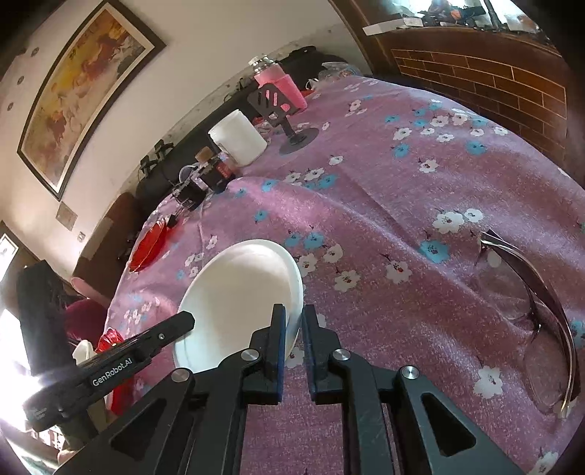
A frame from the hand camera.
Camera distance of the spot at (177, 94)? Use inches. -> approximately 47.8 in
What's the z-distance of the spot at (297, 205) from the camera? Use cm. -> approximately 23.7 cm
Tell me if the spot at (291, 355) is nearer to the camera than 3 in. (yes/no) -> no
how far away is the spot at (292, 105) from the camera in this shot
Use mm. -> approximately 338 mm
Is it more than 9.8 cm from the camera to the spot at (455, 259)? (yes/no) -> yes
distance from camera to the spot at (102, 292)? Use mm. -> approximately 1087 mm
